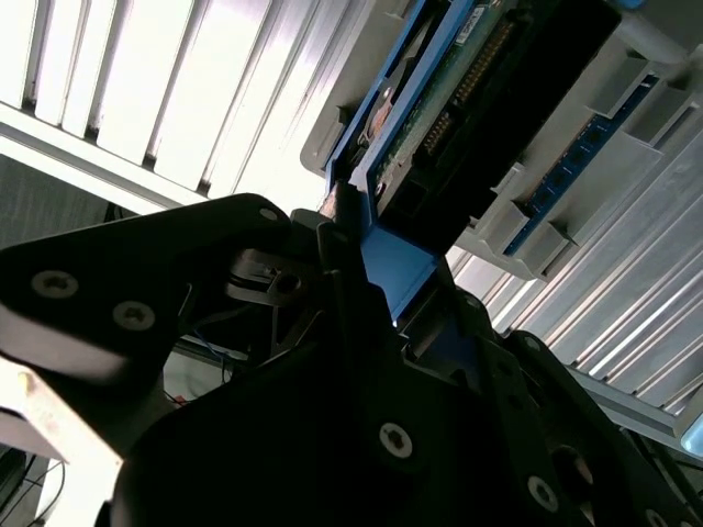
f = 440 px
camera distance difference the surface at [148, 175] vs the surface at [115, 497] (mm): 253
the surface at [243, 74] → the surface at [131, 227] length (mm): 217
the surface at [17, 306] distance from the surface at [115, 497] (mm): 31
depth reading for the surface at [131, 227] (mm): 86
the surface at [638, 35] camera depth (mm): 137
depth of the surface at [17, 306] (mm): 61
